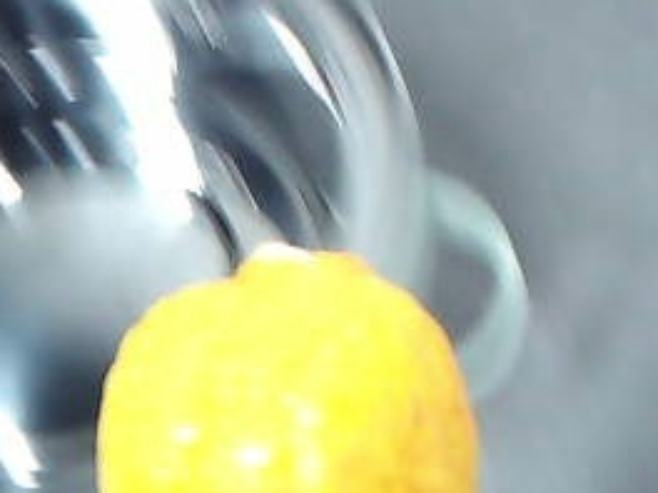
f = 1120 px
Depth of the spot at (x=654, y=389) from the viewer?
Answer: Maybe 43.1 centimetres.
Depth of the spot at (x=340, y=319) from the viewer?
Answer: Maybe 10.6 centimetres.
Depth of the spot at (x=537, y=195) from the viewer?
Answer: Maybe 47.1 centimetres.
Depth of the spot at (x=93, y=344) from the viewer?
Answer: Maybe 39.9 centimetres.
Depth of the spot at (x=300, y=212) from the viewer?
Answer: Maybe 38.8 centimetres.
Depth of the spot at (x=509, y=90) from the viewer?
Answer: Maybe 49.6 centimetres.
